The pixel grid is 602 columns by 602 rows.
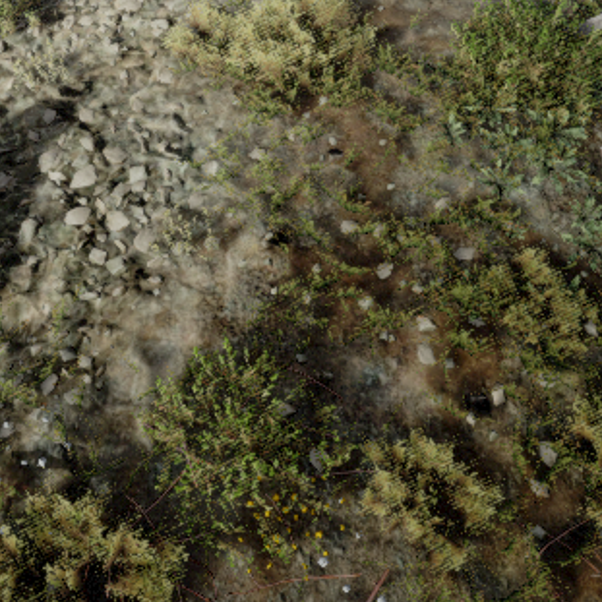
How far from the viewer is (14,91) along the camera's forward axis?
4699mm

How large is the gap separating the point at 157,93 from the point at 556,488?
3808 millimetres

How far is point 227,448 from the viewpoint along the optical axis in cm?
360

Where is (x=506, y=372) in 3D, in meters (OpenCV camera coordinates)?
(1.20, 0.39, 3.84)

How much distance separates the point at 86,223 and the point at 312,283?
5.32 feet

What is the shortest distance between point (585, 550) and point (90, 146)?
4.04 meters

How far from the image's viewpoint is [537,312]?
12.6 ft

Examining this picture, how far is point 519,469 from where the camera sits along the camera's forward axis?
3661mm

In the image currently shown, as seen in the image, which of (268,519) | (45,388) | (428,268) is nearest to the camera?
(268,519)

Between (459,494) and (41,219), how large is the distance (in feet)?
10.3

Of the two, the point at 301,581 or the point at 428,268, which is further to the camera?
the point at 428,268

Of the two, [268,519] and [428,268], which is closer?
[268,519]

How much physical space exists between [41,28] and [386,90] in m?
3.04

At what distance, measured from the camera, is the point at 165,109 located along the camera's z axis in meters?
4.61

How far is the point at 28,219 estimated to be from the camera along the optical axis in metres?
4.12

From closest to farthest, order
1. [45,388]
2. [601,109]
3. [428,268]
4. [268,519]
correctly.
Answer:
[268,519] < [45,388] < [428,268] < [601,109]

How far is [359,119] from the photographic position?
15.0 feet

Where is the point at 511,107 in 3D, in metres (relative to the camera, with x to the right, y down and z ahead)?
(1.52, -1.43, 4.46)

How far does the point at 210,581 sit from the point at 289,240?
2.02 meters

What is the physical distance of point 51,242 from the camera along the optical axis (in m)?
4.10

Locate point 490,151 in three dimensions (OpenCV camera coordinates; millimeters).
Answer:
(1303, -1059, 4291)

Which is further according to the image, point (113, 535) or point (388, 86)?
point (388, 86)

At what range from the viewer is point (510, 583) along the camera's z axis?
3.53 meters
